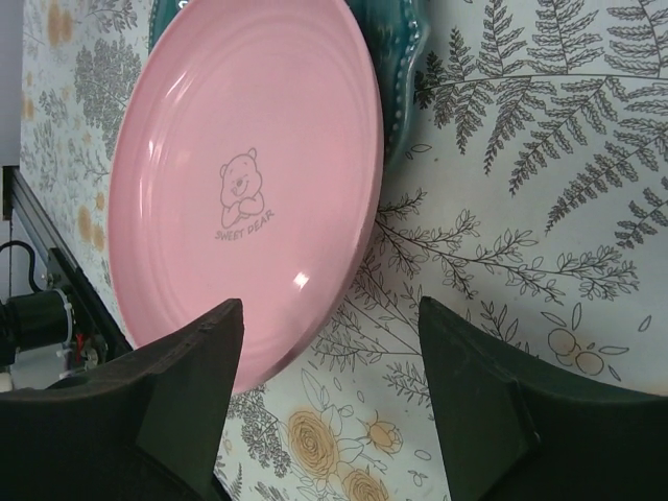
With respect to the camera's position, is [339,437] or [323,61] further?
[339,437]

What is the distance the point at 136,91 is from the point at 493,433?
25.6 centimetres

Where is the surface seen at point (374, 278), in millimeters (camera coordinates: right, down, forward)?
(19, 11, 195)

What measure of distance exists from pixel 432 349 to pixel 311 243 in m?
0.07

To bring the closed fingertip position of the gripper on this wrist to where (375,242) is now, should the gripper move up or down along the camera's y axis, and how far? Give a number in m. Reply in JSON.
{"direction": "up", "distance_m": 0.025}

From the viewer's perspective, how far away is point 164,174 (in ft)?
0.81

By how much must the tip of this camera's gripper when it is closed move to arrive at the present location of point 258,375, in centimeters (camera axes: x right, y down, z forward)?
(-2.8, 2.8, 1.0)

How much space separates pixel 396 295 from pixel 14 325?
17.02 inches

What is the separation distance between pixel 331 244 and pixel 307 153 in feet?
0.14

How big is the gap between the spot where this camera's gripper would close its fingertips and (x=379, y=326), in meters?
0.05

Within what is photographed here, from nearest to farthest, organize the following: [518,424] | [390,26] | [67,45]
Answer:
[518,424] → [390,26] → [67,45]

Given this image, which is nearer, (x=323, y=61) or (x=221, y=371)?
(x=221, y=371)

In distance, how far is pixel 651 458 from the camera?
4.4cm

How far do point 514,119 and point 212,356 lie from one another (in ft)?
0.42

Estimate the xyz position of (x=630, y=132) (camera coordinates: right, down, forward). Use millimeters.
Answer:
(91, -38, 125)

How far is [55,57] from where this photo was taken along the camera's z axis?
0.45 m

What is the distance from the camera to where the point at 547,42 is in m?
0.14

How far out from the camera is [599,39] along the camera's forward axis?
0.13 meters

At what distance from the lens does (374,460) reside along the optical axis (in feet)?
0.68

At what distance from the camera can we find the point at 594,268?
5.31 inches

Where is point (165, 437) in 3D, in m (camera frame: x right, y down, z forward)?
(-0.034, 0.036, 0.081)

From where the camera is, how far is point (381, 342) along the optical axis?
0.642 feet

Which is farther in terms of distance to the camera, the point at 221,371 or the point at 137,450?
the point at 221,371

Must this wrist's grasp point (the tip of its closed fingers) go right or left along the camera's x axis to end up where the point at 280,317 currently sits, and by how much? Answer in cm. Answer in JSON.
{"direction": "left", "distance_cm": 2.3}

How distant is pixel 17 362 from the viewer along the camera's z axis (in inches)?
29.54

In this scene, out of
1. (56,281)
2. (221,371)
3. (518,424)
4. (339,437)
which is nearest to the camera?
(518,424)

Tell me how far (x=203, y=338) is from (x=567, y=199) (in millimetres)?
124
